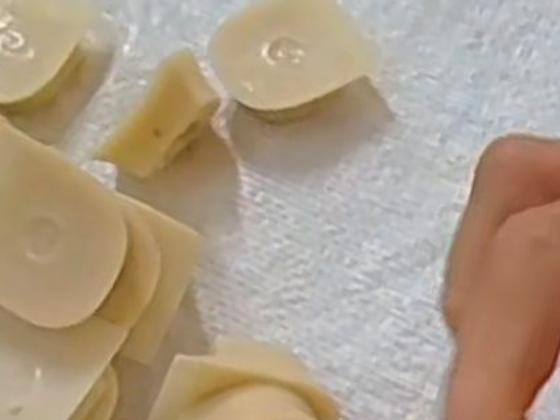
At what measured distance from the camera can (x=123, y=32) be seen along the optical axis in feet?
1.19

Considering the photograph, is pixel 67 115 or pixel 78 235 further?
pixel 67 115

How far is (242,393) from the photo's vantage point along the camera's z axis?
262mm

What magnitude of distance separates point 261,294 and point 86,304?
0.06 m

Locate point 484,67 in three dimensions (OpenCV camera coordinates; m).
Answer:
(0.065, -0.045, 0.344)

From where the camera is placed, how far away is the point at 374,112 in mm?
339

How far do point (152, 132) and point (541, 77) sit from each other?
0.401ft

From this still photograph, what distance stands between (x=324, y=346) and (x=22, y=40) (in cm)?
13.9

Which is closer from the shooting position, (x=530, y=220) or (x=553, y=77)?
(x=530, y=220)

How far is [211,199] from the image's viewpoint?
0.33 metres

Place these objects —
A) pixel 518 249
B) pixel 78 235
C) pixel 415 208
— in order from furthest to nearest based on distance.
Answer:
pixel 415 208 → pixel 78 235 → pixel 518 249

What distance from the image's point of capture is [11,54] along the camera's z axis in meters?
0.35

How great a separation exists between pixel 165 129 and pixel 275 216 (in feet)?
0.14

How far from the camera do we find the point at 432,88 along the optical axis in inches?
13.45

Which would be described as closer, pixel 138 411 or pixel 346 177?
pixel 138 411

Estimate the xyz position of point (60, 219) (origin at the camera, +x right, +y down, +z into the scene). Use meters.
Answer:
(-0.054, 0.003, 0.274)

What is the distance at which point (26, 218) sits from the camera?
0.906 feet

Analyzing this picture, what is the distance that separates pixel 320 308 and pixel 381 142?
0.192 feet

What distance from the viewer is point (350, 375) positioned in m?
0.30

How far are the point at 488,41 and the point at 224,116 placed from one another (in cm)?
8.8

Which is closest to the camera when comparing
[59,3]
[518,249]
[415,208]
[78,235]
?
[518,249]

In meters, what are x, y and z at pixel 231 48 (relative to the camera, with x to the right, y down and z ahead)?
(-0.014, -0.048, 0.329)

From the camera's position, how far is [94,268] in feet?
0.88
